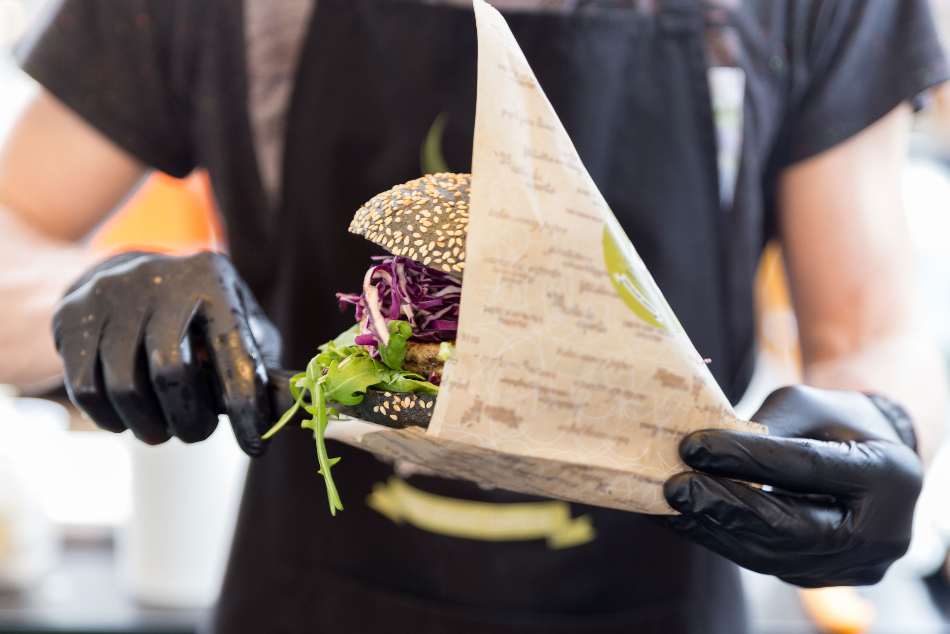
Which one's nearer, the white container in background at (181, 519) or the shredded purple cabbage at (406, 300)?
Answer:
the shredded purple cabbage
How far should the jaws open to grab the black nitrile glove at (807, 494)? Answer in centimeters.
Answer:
9.5 cm
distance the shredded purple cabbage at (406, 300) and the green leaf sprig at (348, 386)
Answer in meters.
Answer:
0.060 m
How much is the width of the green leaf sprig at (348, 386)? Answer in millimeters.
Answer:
57 mm
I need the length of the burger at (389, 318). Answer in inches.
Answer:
6.4 in
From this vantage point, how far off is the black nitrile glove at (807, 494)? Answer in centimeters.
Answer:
42.1 cm
